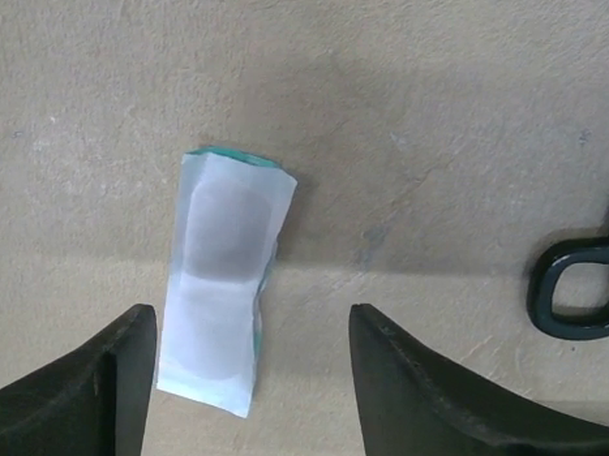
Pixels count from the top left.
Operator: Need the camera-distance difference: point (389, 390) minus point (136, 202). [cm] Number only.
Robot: -5.1
